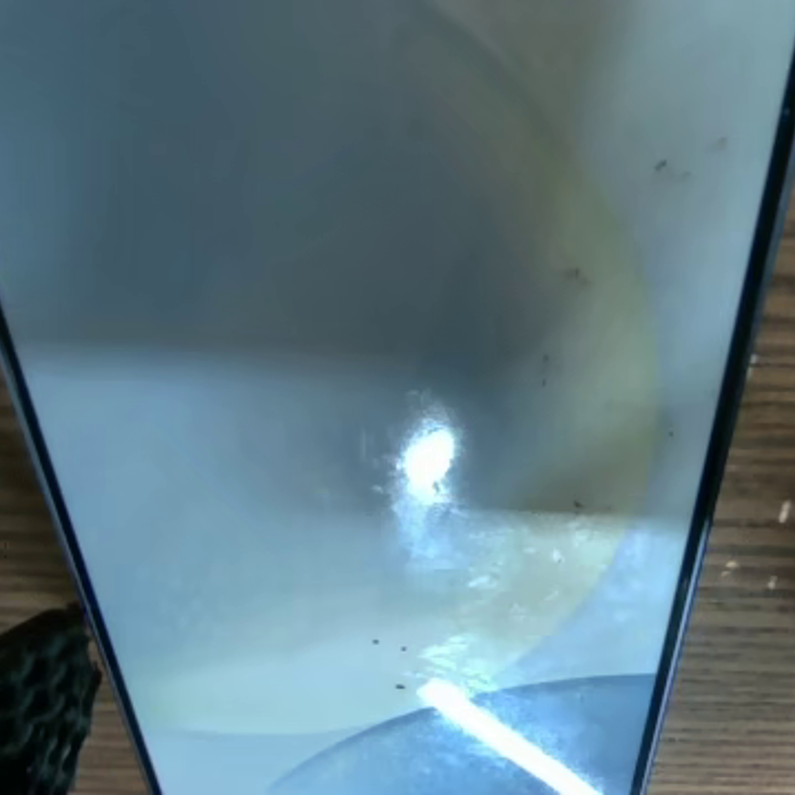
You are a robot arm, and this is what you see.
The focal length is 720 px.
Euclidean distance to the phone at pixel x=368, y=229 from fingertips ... 6 cm
